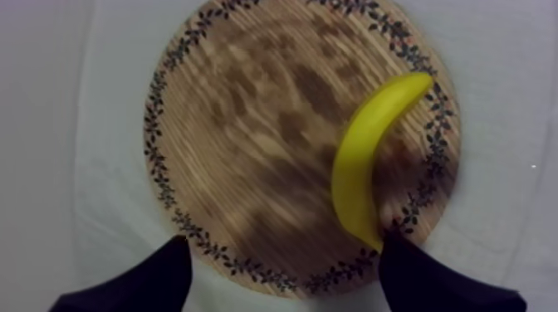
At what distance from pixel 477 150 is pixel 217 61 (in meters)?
0.277

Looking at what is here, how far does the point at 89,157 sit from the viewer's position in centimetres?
40.1

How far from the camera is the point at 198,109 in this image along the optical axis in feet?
1.142

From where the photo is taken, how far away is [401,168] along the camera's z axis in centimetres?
28.2

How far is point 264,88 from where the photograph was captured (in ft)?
1.044

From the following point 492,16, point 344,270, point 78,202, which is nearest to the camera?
point 492,16

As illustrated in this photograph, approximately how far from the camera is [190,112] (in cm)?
35.2

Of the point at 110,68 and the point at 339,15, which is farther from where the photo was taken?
the point at 110,68

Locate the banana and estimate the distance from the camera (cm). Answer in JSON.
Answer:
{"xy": [365, 158], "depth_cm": 28.0}

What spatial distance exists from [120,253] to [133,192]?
0.117 meters

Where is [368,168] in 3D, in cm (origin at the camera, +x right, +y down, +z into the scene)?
(8.1, 0.8, 28.3)

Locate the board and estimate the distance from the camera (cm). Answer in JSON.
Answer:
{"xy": [248, 140], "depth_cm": 33.3}

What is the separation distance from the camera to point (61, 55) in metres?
0.349

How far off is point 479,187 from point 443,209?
4.1cm

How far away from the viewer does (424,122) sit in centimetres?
26.8

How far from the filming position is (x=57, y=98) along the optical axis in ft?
1.180

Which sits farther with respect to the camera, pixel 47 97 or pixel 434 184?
pixel 47 97

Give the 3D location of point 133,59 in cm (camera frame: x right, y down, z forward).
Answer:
(-19.3, -13.3, 38.2)

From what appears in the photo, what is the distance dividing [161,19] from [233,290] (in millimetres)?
350
